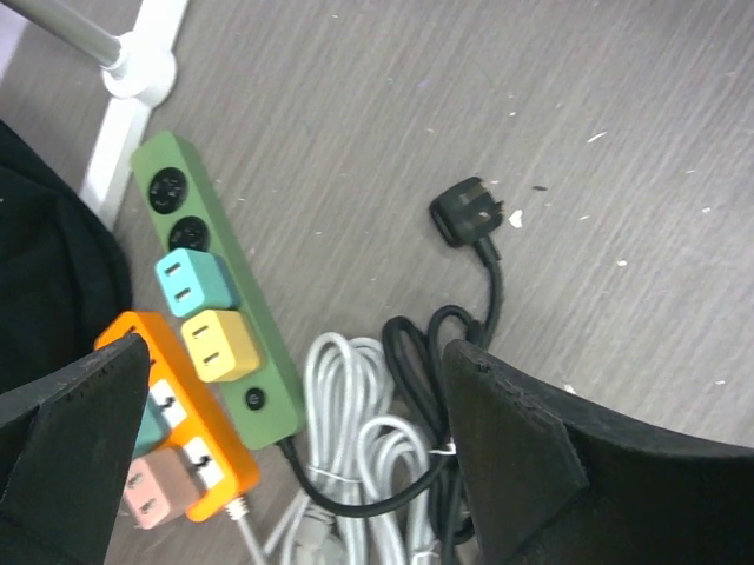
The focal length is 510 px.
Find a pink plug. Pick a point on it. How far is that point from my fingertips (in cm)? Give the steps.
Where the fingertips would meet: pixel (294, 347), depth ≈ 14.9 cm
Pink plug: pixel (156, 492), depth ≈ 30.7 cm
Ahead = object depth - fingertip depth = 30.7 - 14.9 = 15.8 cm
Right of the fingertips ≈ -8.6 cm
Down from the fingertips ≈ 10.7 cm
Distance = √(ahead² + right² + down²) = √(15.8² + (-8.6)² + 10.7²) = 20.9 cm
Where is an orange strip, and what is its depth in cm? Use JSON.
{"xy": [205, 447], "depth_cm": 34.8}
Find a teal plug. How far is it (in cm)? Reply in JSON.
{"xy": [196, 284], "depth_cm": 30.9}
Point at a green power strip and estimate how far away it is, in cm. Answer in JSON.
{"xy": [277, 398], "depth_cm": 33.2}
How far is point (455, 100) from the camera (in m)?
0.334
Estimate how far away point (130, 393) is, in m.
0.131
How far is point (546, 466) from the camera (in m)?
0.084
